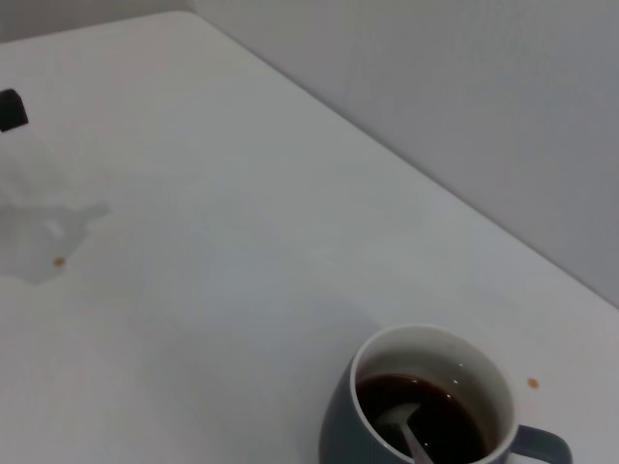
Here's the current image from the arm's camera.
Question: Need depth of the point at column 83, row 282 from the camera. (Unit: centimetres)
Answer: 40.1

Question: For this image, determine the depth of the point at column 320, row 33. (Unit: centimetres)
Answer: 55.0

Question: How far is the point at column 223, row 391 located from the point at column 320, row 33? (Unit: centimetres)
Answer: 34.9

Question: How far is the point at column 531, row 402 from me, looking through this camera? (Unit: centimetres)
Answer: 37.7

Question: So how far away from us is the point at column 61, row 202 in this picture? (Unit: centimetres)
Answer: 45.5

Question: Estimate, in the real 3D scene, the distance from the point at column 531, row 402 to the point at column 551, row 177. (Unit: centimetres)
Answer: 16.2

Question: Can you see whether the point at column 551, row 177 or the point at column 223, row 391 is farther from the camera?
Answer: point at column 551, row 177

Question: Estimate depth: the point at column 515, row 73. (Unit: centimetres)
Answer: 40.7

